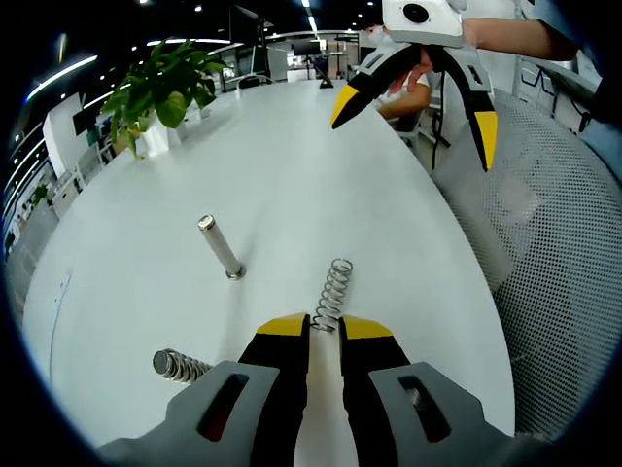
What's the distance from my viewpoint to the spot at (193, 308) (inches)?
~5.2 in
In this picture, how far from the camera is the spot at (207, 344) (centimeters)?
~11.3 cm
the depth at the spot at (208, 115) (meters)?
~0.649 m
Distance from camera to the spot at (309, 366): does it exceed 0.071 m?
yes
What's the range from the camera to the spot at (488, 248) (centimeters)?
~15.0 cm
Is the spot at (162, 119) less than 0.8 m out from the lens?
yes
